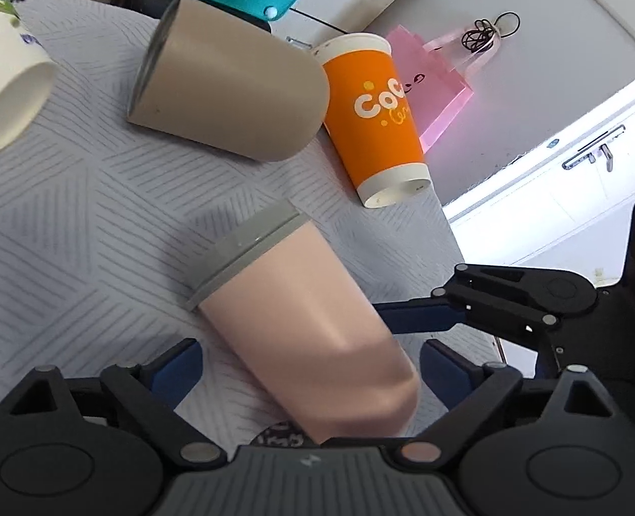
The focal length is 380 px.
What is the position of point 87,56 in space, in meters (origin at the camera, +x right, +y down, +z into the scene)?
(-0.139, -0.123, 0.173)

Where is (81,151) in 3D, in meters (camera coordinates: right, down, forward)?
(-0.115, -0.052, 0.153)

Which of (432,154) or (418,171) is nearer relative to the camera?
(418,171)

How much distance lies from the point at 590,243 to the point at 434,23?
1.164 metres

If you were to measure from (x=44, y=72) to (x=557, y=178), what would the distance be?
110.8 cm

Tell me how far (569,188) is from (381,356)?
1131 mm

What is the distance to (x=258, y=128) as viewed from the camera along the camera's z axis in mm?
192

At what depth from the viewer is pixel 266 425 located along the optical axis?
0.523 feet

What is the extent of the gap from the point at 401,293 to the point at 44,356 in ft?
0.773

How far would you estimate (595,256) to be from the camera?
4.410 feet

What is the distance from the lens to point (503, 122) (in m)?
0.777

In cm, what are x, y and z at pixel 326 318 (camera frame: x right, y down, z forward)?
(0.3, 2.2, 13.5)

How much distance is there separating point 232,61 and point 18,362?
159mm

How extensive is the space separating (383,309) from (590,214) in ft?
4.937

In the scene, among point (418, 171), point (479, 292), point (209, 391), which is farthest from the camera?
point (418, 171)

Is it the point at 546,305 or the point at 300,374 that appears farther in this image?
the point at 546,305

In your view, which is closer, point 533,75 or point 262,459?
point 262,459

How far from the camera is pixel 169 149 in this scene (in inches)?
7.50

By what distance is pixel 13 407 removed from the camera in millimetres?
62

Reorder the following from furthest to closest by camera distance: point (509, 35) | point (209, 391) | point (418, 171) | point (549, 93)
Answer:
point (509, 35) → point (549, 93) → point (418, 171) → point (209, 391)

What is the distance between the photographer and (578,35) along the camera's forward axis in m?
0.606

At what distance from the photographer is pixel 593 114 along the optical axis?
630 millimetres

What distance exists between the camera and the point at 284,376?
5.46 inches
